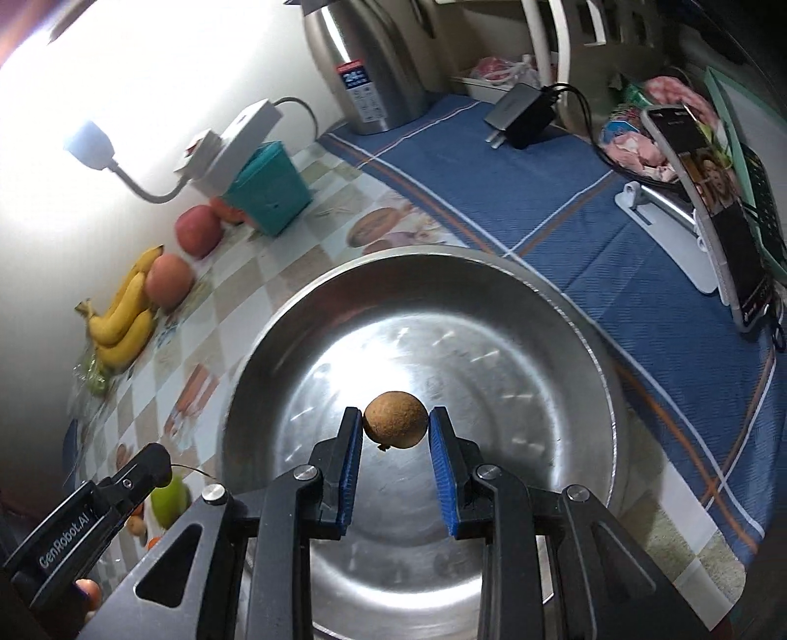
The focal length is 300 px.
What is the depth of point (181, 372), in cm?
26.9
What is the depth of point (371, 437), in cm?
11.8
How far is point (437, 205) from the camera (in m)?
0.24
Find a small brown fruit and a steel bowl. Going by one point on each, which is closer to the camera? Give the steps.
Small brown fruit: at (394, 418), depth ≈ 11.4 cm
Steel bowl: at (463, 330), depth ≈ 18.1 cm
Comparison: 11.4 < 18.1
Closer: small brown fruit
